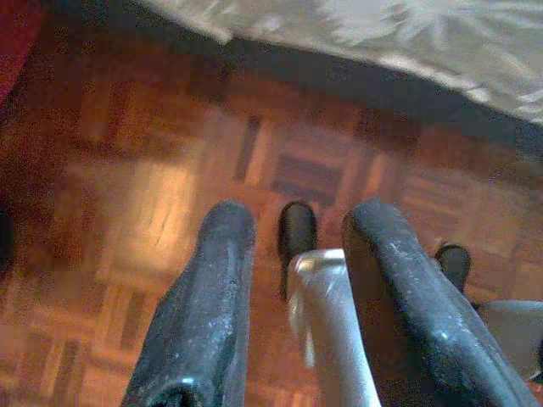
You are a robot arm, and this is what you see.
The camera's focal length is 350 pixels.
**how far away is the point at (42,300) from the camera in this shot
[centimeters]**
68.7

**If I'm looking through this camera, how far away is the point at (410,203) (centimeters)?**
68.4

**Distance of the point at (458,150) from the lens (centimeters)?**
66.7

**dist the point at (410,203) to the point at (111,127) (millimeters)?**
611

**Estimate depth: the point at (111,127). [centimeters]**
66.2

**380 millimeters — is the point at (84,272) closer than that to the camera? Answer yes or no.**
No.

